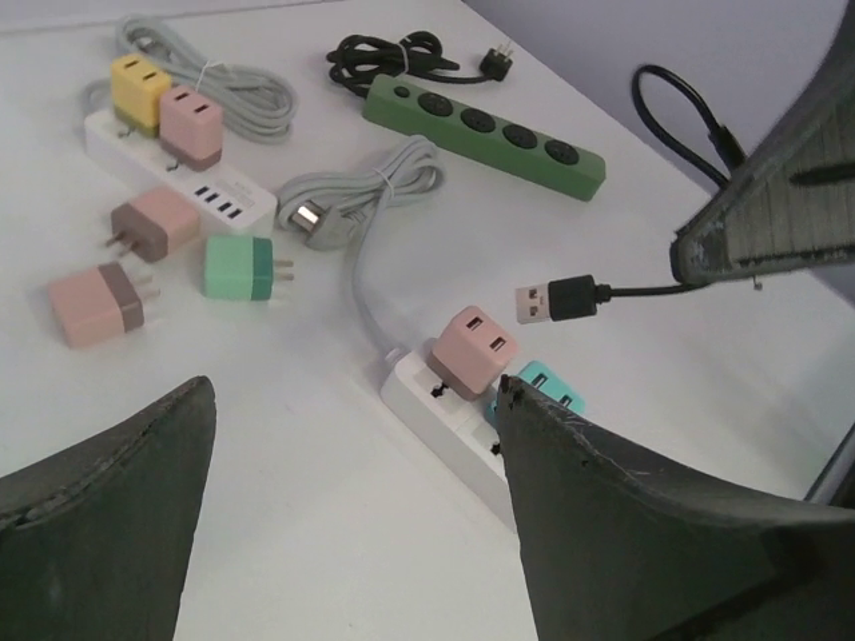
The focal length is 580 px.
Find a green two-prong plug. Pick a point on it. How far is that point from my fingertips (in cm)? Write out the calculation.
Where the fingertips would meet: pixel (355, 391), depth ≈ 14.9 cm
Green two-prong plug: pixel (242, 263), depth ≈ 38.7 cm
Forward = object depth - fingertip depth = 38.7 - 14.9 = 23.8 cm
Right of the fingertips ≈ -7.8 cm
Down from the fingertips ≈ -5.7 cm
Straight-line distance = √(forward² + right² + down²) = √(23.8² + (-7.8)² + (-5.7)²) = 25.7 cm
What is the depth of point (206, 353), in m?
0.37
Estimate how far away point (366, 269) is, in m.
0.45
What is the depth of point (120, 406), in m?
0.33
